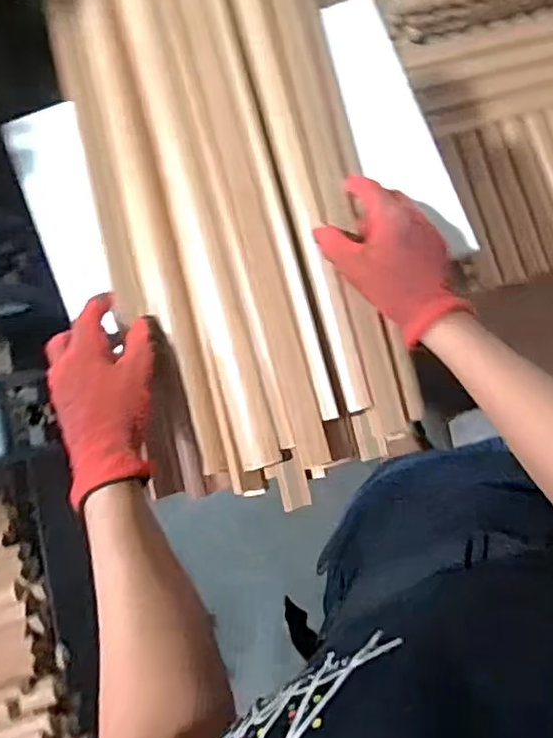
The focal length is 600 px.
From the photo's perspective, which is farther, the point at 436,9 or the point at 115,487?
the point at 436,9

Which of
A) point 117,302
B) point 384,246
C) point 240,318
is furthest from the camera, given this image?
point 117,302

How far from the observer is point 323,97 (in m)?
0.562

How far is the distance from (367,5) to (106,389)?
46.9 centimetres

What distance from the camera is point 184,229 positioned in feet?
1.875

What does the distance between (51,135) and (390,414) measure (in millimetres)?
441

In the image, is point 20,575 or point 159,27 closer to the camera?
point 159,27

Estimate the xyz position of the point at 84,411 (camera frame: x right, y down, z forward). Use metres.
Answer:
(-0.146, 0.028, 0.525)

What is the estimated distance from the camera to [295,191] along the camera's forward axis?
0.557 meters

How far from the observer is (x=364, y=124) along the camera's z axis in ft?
1.949

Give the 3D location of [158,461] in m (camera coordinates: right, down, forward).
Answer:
(-0.104, 0.081, 0.616)

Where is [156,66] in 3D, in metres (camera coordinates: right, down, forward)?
(-0.109, -0.286, 0.562)

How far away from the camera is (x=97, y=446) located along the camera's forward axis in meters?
0.518

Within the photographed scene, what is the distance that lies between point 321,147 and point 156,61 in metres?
0.171

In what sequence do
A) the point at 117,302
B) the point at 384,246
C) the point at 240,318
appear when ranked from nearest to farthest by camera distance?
the point at 384,246 < the point at 240,318 < the point at 117,302

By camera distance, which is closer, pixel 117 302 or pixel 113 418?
pixel 113 418

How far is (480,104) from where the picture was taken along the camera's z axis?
1.160m

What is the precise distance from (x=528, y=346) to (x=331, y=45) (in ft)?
3.011

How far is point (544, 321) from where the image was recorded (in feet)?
4.130

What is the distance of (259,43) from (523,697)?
56.1 centimetres

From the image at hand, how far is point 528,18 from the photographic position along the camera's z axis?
113.2 centimetres

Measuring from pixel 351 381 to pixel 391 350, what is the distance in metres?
0.047

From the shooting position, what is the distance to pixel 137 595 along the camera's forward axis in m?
0.497
